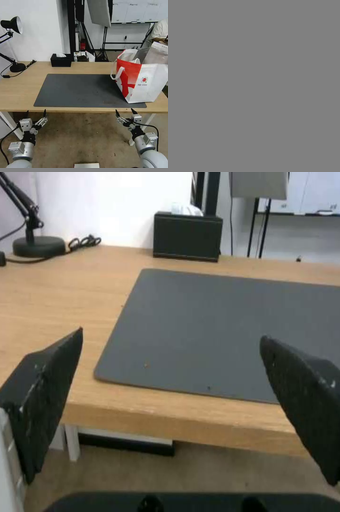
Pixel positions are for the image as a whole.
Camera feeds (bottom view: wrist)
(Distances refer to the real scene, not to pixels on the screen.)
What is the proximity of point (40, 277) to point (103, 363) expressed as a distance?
318mm

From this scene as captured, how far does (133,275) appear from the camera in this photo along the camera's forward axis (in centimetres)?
53.6

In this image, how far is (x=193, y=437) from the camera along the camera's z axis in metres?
0.230

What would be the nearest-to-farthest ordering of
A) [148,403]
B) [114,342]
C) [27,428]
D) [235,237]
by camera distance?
[27,428] < [148,403] < [114,342] < [235,237]

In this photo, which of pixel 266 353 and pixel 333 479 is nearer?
pixel 333 479

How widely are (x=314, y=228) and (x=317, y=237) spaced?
10.3 centimetres

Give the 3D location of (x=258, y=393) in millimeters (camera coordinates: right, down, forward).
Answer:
(92, 40, 248)

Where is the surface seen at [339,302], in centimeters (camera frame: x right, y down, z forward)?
(33.9, -5.9, 48.6)

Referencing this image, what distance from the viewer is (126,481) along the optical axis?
1.010 m

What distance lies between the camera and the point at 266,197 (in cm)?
175.5

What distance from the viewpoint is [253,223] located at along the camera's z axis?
100.88 inches

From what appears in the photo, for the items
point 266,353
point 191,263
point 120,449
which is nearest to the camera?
point 266,353

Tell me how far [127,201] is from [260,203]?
7.366ft

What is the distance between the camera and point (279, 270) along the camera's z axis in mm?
673

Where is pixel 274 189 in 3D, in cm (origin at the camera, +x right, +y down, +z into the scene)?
(73.5, -81.1, 168.4)

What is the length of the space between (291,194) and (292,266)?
7.773ft

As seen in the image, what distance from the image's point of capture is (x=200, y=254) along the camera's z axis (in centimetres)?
69.2

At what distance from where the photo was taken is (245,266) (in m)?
0.689

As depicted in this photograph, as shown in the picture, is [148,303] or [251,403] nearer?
[251,403]

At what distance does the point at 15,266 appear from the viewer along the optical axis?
51.8 cm

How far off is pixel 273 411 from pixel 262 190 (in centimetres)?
185.5

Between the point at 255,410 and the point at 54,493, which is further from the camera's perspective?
the point at 54,493

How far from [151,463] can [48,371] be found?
108.8 centimetres
